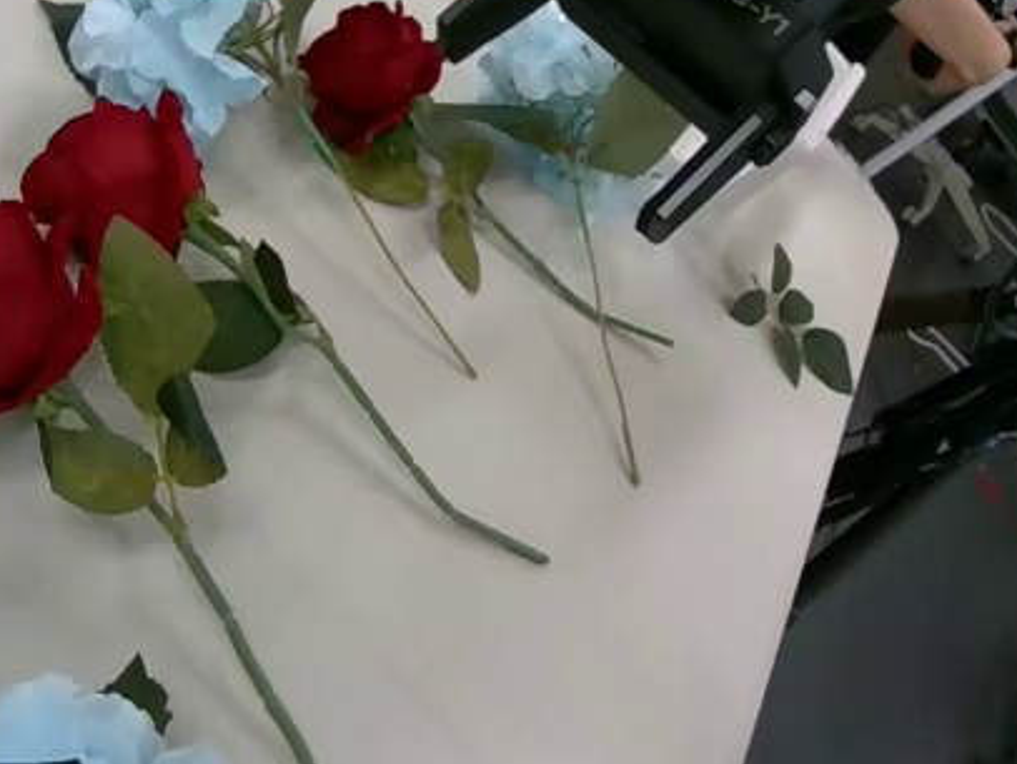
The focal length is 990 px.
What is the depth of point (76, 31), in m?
0.448
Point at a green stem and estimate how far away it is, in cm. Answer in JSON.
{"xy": [76, 399], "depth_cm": 37.7}
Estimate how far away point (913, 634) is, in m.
2.197
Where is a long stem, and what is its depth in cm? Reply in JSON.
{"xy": [321, 149], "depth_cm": 55.1}
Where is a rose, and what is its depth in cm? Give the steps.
Pixel: (369, 71)
Endpoints: (313, 118), (418, 26)
Size in pixels = √((418 − 313)² + (118 − 26)²) = 140 px
Real size ≈ 8.1 cm
Depth = focal length × real size / size in pixels = 990 × 8.1 / 140 = 57.3 cm
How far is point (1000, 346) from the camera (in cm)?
117.6
